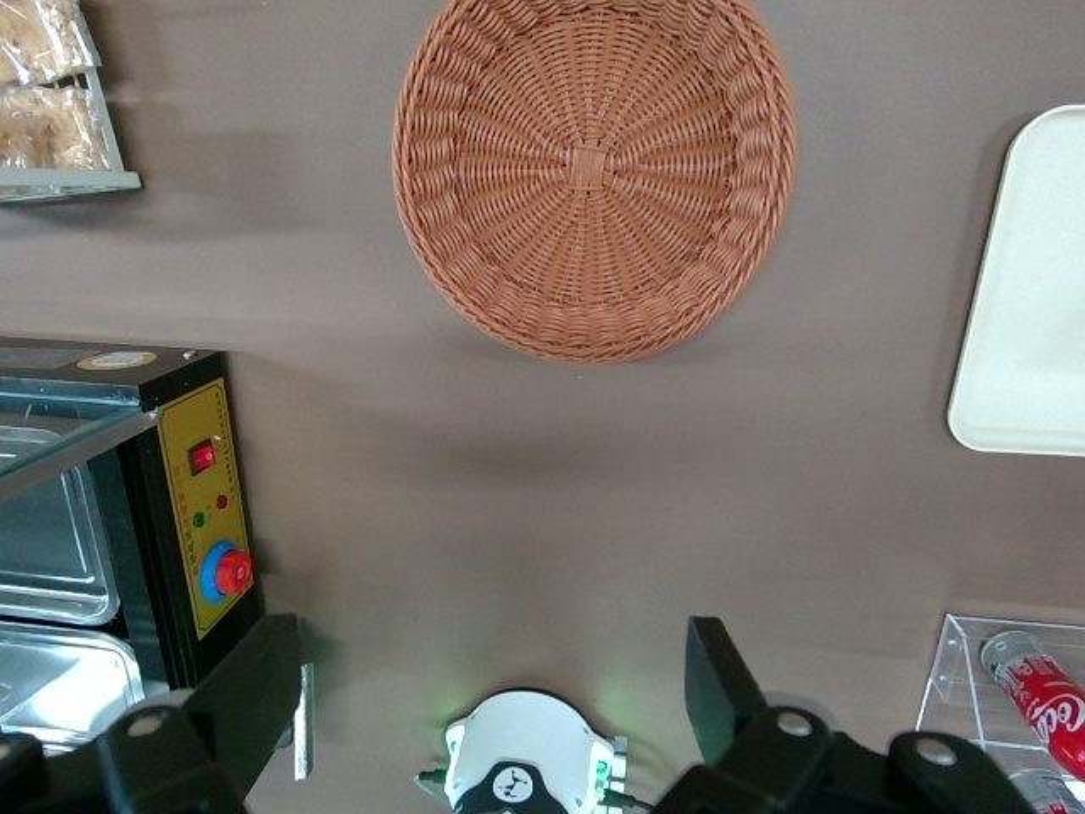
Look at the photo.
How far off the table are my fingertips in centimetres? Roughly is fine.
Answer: I'd estimate 43 cm.
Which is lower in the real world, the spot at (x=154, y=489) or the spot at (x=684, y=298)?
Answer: The spot at (x=684, y=298) is lower.
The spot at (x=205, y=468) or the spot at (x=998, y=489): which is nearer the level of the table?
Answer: It's the spot at (x=998, y=489).
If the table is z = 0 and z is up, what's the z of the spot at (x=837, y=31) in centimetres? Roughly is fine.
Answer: Its height is 0 cm.
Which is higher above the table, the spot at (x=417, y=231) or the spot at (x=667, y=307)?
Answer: The spot at (x=417, y=231) is higher.
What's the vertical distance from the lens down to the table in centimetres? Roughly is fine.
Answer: It's 56 cm up.
